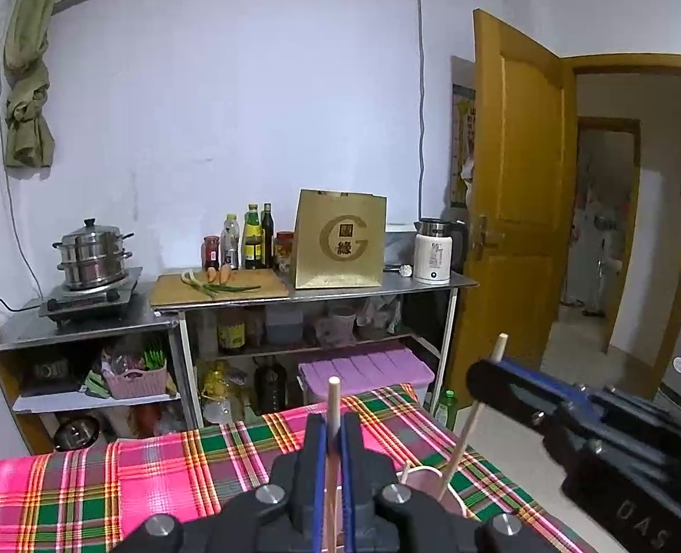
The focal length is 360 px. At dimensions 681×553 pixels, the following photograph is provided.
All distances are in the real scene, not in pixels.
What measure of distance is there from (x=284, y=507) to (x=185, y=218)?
4.757 ft

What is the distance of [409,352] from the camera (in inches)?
63.33

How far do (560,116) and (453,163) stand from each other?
67.8 cm

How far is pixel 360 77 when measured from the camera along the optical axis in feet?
4.78

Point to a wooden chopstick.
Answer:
(333, 490)

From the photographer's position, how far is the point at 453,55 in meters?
1.57

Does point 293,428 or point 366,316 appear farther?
point 366,316

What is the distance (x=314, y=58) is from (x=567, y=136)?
1340 millimetres

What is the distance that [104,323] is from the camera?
0.90 meters

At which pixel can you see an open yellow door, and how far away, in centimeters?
[515, 235], 152.7 centimeters

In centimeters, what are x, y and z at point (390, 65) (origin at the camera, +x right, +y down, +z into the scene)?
(24.0, -102.0, 148.5)

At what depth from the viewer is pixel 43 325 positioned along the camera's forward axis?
2.839 ft

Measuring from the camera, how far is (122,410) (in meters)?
1.14

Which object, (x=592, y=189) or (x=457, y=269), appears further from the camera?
(x=592, y=189)

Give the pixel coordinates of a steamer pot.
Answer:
(95, 255)

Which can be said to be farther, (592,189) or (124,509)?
(592,189)

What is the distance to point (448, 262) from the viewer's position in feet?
4.26

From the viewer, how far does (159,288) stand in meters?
1.08

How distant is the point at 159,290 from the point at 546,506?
5.451ft

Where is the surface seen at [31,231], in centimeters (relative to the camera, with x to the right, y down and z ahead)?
(-128.4, -25.5, 107.7)
